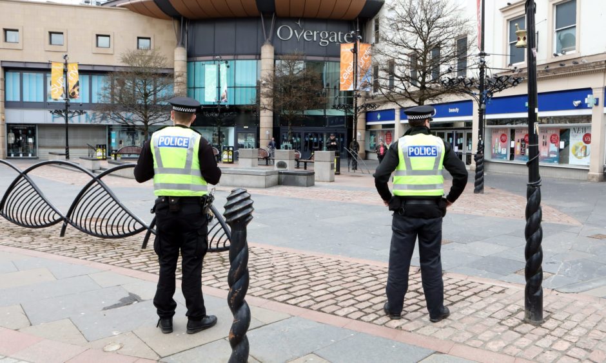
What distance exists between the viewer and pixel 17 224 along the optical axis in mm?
9094

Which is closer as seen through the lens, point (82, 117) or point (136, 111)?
point (136, 111)

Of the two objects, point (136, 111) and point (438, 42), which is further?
point (136, 111)

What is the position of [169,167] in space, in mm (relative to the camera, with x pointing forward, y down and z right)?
(4121, -116, -1117)

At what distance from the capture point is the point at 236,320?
10.0 feet

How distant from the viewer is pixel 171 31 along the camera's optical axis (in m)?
44.3

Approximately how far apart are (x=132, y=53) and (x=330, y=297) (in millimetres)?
37717

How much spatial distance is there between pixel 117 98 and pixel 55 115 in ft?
38.9

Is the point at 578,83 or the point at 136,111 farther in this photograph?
the point at 136,111

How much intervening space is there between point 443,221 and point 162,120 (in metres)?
32.6

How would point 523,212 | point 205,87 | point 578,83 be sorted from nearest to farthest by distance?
point 523,212
point 578,83
point 205,87

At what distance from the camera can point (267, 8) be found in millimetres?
40500

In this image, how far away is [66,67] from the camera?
34219 millimetres

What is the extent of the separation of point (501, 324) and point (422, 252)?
960 millimetres

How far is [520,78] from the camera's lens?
18.8 meters

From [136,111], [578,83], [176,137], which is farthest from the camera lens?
[136,111]

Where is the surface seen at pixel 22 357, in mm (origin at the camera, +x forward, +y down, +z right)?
(3688, 1317, -2098)

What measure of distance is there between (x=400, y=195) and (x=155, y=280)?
2999 millimetres

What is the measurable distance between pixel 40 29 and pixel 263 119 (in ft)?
67.5

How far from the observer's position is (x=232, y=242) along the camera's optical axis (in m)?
3.09

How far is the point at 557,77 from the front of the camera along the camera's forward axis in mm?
21016

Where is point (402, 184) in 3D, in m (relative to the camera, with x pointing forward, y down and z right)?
(4.59, 0.03, 0.93)

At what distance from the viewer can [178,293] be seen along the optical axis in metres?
5.27
